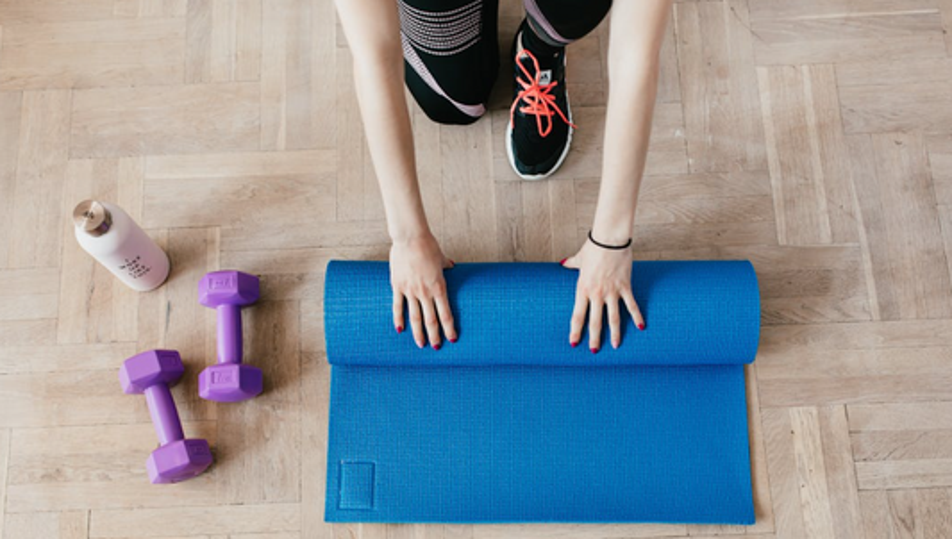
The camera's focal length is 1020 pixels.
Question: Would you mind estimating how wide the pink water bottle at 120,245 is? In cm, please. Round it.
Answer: 7 cm

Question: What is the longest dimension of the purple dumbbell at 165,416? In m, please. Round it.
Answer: 0.19 m

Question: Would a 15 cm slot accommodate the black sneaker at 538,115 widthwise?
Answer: Yes

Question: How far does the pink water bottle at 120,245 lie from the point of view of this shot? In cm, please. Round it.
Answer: 141 cm

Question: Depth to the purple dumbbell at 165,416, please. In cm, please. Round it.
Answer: 143 cm

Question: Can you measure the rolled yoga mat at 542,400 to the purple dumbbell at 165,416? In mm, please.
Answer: 533 mm

